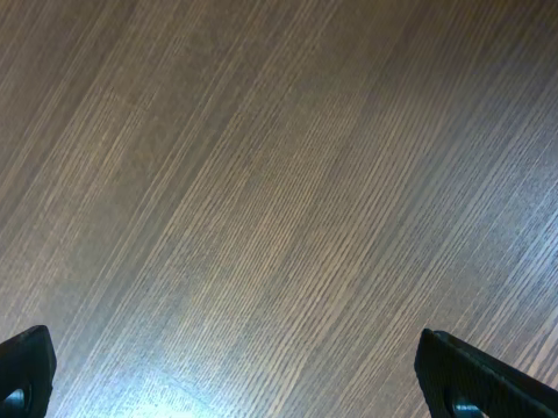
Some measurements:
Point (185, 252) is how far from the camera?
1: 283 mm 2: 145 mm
1

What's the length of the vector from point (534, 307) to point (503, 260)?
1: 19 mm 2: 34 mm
2

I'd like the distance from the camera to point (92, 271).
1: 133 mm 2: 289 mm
2

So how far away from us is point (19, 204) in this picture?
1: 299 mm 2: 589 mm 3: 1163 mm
1

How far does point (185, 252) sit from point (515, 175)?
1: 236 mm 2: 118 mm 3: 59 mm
1

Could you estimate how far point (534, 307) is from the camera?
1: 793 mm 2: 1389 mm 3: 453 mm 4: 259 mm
4

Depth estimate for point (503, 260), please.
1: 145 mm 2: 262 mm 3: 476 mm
2

